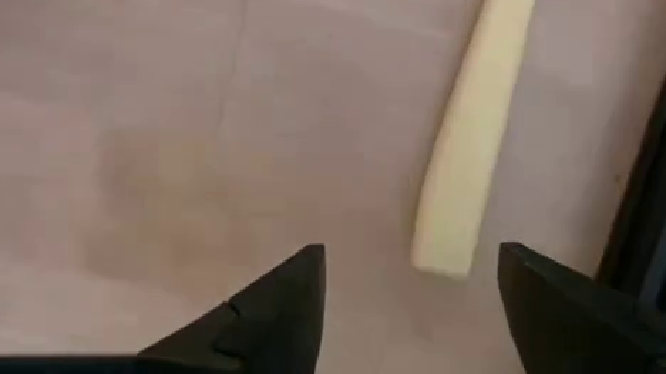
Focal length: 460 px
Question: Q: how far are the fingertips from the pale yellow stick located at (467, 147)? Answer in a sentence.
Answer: Distance from the claw tips to the pale yellow stick located at (467, 147) is estimated at 4.8 cm.

